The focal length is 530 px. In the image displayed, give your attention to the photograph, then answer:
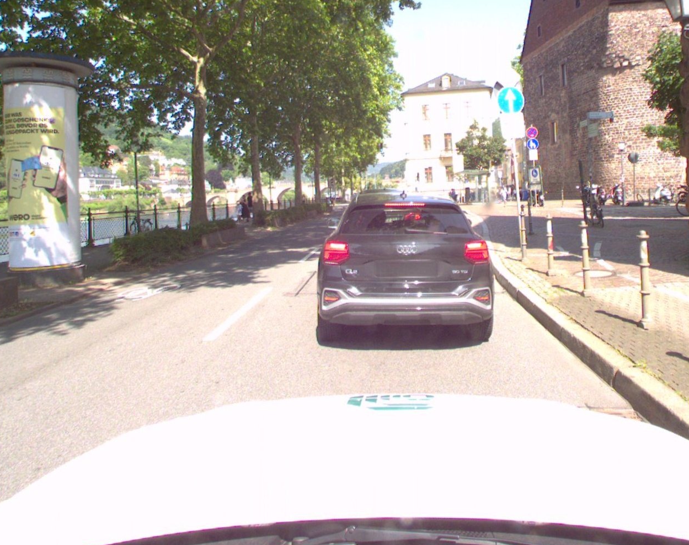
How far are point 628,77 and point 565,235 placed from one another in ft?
95.7

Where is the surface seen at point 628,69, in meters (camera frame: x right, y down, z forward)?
(20.39, -14.23, 35.30)

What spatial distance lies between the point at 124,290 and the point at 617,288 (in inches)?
330

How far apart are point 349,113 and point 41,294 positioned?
27365 mm

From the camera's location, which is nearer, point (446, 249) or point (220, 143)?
point (446, 249)

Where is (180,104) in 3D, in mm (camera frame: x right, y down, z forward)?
(-7911, -8060, 25605)

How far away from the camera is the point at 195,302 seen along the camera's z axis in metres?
8.27

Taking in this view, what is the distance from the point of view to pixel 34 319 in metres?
8.17

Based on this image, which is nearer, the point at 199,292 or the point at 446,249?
the point at 446,249

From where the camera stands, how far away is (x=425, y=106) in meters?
66.2

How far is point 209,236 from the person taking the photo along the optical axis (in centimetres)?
1767

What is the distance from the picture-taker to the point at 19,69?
9.90 meters

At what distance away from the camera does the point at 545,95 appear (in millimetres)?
46727

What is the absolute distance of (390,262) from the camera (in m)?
5.10

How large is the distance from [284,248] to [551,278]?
9.10 meters

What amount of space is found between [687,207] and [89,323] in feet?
28.6

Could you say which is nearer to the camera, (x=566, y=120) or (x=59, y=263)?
(x=59, y=263)

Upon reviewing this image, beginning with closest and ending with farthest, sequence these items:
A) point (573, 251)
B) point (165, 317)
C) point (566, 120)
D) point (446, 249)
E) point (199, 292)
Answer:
point (446, 249) → point (165, 317) → point (199, 292) → point (573, 251) → point (566, 120)

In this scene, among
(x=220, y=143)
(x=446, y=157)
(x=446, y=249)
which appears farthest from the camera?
(x=446, y=157)

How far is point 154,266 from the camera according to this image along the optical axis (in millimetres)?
13122

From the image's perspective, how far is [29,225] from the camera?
10350 millimetres

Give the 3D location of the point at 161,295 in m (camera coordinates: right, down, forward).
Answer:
(-3.02, 0.32, 9.32)

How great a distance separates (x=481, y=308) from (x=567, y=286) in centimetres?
243
